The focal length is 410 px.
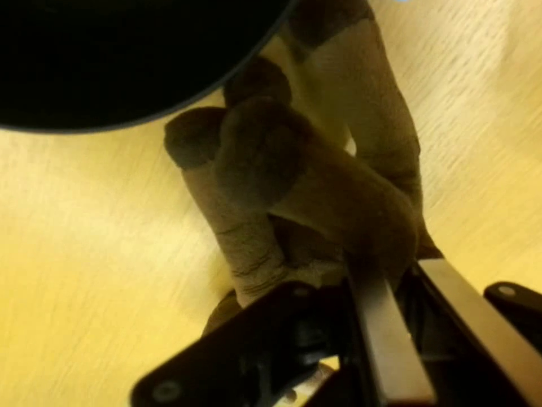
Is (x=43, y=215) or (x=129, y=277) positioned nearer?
(x=43, y=215)

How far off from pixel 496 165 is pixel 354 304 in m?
0.167

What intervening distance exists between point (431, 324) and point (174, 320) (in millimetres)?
230

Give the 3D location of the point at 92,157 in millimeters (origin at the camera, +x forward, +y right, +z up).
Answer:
(219, -90, 23)

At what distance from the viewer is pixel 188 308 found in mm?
300

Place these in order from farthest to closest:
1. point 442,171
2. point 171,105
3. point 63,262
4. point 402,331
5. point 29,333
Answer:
point 29,333 > point 63,262 > point 442,171 > point 171,105 > point 402,331

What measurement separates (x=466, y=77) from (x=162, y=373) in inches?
7.29

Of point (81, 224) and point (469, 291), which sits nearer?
point (469, 291)

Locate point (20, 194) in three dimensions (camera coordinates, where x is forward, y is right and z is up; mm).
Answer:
(233, -134, 5)

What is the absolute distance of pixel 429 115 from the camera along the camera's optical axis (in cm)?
20.7

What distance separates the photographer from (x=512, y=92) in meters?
0.199

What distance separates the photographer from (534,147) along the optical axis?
0.716 feet

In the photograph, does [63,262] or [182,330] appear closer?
[63,262]

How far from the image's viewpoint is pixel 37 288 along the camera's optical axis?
0.926 ft

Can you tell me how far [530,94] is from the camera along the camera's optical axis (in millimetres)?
199

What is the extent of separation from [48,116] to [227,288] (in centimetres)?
17.9

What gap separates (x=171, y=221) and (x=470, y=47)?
0.598ft

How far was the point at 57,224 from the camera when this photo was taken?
0.812 feet

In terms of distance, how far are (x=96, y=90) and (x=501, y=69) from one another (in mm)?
177

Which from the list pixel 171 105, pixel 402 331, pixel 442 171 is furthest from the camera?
pixel 442 171

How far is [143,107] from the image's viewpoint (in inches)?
5.25

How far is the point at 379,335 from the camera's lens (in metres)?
0.091

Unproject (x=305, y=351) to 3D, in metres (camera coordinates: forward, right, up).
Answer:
(0.119, 0.010, -0.043)
